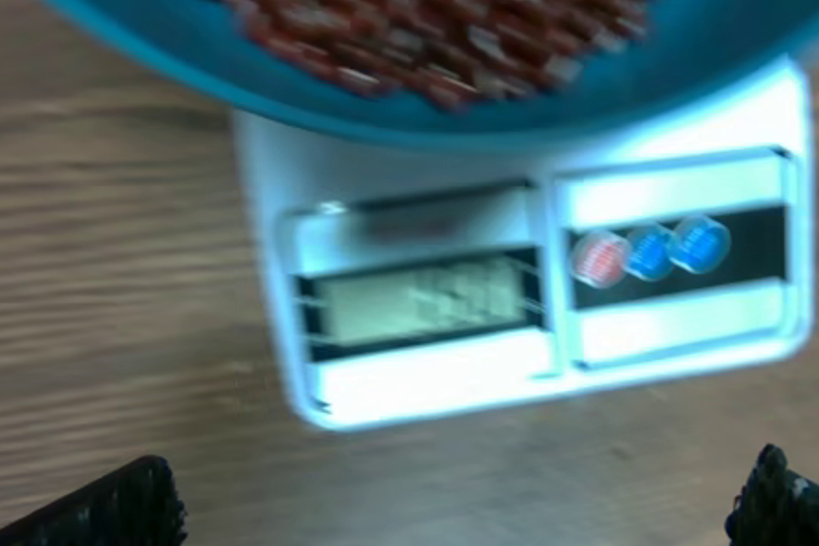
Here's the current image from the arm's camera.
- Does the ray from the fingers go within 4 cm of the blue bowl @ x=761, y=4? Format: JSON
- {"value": false}
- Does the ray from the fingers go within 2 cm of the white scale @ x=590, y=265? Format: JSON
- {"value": false}
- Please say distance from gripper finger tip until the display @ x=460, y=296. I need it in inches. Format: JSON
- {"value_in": 2.9}
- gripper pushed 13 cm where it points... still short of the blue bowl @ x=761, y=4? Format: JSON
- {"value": false}
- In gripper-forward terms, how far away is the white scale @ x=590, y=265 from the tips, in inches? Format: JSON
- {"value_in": 3.2}
